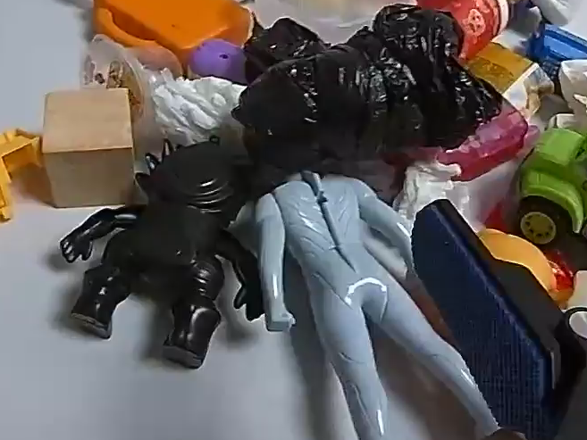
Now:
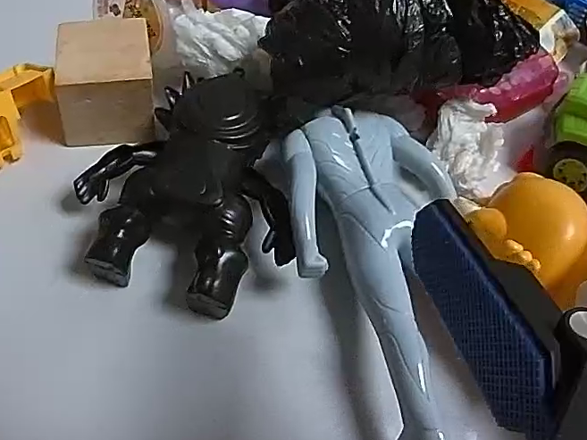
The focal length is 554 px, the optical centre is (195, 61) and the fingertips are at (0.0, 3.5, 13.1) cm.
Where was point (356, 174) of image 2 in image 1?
[323, 235]
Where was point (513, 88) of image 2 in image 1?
[481, 146]
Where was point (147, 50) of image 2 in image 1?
[129, 119]
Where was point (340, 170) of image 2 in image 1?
[308, 231]
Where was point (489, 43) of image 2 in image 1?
[451, 108]
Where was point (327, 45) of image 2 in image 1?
[294, 117]
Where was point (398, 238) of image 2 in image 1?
[361, 294]
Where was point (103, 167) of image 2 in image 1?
[87, 229]
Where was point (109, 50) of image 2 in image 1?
[93, 119]
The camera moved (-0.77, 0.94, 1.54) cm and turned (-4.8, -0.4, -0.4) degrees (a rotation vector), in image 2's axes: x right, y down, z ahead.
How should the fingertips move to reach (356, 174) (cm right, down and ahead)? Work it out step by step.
Same point in image 1: (323, 235)
Lens distortion: small
With the camera's turn undone = (323, 235) rotated by (4.8, 0.4, 0.4) degrees = (323, 186)
Shift in x = 323 - 356 = -33 px
Pixels from centre = 323 - 195 = 128 px
Depth = (focal length * move right - pixels from centre * move ahead) / shift = (554 * (-0.77) - 128 * 1.54) / (-33) = (-426.58 - 197.12) / (-33) = -623.7 / (-33) = 18.9 cm
Right of the camera ≈ 5.8 cm
Down from the camera ≈ 4.0 cm
From the fingertips = (right, down, depth) - fingertips = (5.8, 4.0, 18.9) - (0.0, 3.5, 13.1) = (5.8, 0.5, 5.8) cm
Between the fingers? no
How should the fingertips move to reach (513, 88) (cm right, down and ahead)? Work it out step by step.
Same point in image 1: (481, 146)
Lens distortion: too large to triangulate
Estimated depth ≈ 22.3 cm
Right of the camera ≈ 14.5 cm
Down from the camera ≈ 1.2 cm
From the fingertips = (right, down, depth) - fingertips = (14.5, 1.2, 22.3) - (0.0, 3.5, 13.1) = (14.5, -2.3, 9.2) cm
Between the fingers? no
